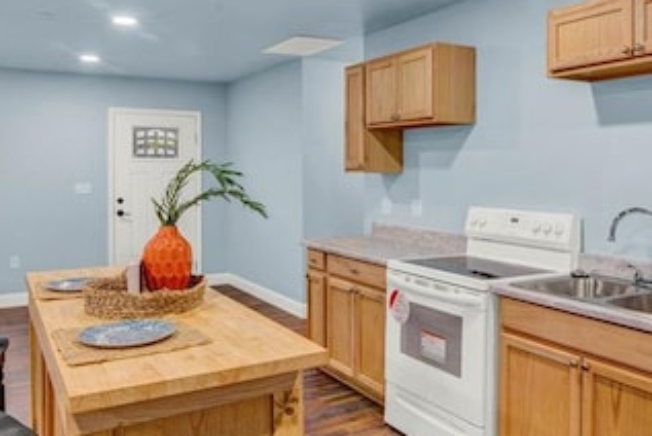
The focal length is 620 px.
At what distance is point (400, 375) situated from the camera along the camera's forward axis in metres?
3.29

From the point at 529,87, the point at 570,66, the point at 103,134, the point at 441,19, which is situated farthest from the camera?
the point at 103,134

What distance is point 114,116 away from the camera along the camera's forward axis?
685cm

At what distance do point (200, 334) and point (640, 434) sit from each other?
151 cm

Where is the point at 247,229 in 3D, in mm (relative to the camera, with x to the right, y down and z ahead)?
(-842, 109, 6999)

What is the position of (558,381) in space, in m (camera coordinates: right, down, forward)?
(0.91, 0.63, 2.40)

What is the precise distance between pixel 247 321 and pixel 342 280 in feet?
6.46

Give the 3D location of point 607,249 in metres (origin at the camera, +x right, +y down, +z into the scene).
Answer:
(1.34, 0.15, 2.87)

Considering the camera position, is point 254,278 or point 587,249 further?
point 254,278

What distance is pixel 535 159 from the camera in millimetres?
3243

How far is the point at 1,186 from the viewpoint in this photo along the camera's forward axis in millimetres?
6421

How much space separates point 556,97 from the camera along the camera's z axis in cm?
309

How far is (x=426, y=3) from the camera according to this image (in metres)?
3.74

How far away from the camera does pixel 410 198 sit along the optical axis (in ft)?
13.9

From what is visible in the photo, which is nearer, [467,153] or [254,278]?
[467,153]

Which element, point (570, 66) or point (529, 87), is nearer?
point (570, 66)

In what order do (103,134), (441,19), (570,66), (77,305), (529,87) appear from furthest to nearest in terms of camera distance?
(103,134)
(441,19)
(529,87)
(570,66)
(77,305)

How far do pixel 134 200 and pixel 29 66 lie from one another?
170 centimetres

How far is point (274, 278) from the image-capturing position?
6445mm

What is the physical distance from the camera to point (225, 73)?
6.58 m

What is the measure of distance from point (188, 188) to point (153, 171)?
421mm

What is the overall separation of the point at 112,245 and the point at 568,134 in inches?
209

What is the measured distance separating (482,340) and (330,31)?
2.73m
